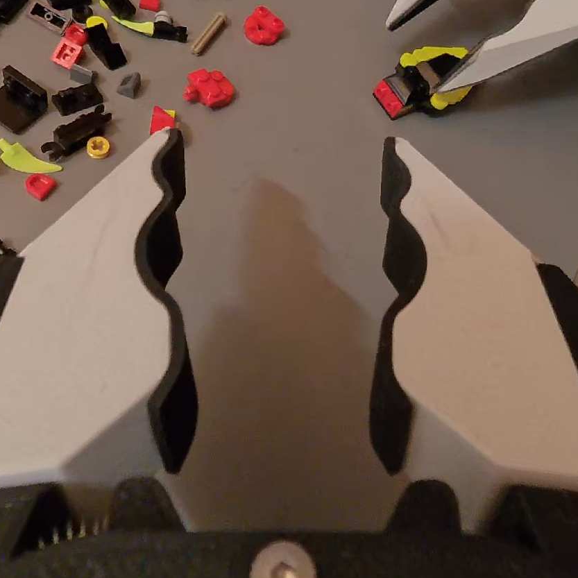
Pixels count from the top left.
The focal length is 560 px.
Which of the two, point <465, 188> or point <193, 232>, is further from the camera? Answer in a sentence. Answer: That's point <465, 188>.
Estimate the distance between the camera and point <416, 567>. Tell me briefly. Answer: Somewhere near 5.6 centimetres.
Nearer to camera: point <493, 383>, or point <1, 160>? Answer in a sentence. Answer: Point <493, 383> is closer to the camera.
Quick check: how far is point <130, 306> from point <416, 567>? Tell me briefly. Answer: Approximately 5.2 centimetres.
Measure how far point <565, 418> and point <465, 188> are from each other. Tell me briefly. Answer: Estimated: 19.0 centimetres.
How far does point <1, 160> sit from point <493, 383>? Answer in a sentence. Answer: The distance is about 17.3 centimetres.
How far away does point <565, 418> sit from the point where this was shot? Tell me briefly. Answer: Close to 7.2 centimetres.
